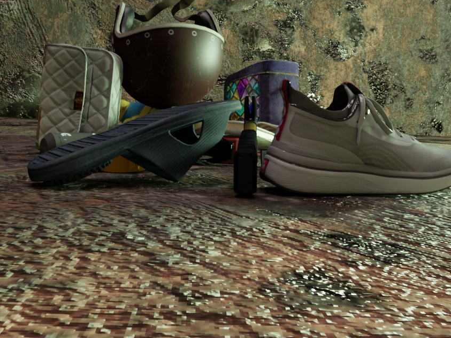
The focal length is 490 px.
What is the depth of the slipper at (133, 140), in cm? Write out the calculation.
Edges: (27, 174), (225, 130)
Physical span across the line of sight ≈ 24.1 cm
Span in the image = √((225 - 27)² + (174 - 130)²) = 203 px
Distance from the camera = focal length · physical span / span in the image = 490 · 24.1 / 203 = 58.2 cm
